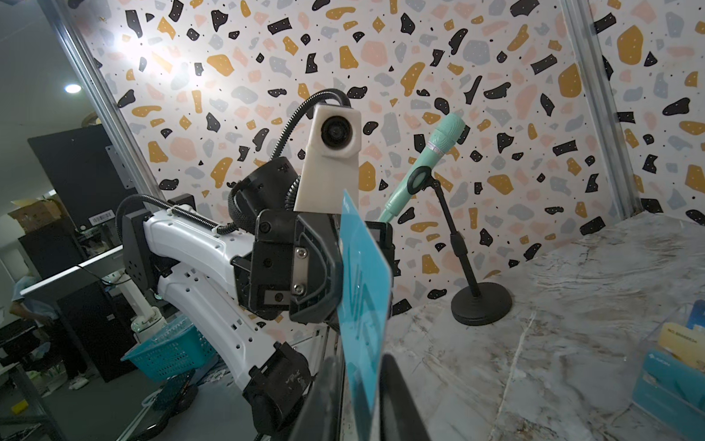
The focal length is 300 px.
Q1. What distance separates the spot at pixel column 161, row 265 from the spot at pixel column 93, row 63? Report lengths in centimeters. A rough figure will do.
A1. I'd say 57 cm.

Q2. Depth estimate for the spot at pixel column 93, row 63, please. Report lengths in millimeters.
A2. Somewhere near 682 mm.

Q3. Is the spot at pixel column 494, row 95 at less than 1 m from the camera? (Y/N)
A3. Y

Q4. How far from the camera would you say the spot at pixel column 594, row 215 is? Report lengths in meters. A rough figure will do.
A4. Roughly 0.69 m.

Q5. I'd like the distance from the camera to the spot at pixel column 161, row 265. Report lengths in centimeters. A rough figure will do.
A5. I'd estimate 44 cm.

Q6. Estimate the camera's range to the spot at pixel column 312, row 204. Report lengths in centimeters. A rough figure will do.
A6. 22 cm from the camera.

